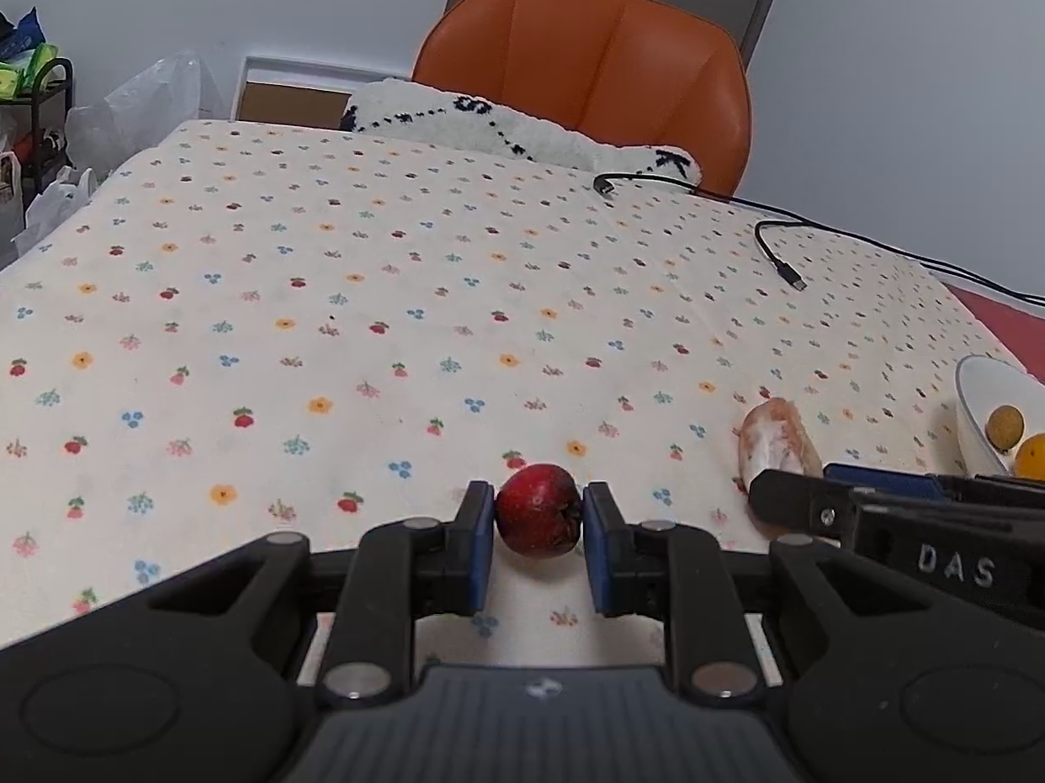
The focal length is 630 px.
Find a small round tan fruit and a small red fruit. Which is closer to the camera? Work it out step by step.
Small round tan fruit: pixel (1008, 423), depth ≈ 29.6 cm
Small red fruit: pixel (540, 499), depth ≈ 15.2 cm
Compare the depths: 15.2 < 29.6
Closer to the camera: small red fruit
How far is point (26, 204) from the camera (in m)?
1.116
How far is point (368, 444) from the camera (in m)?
0.193
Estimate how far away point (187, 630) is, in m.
0.061
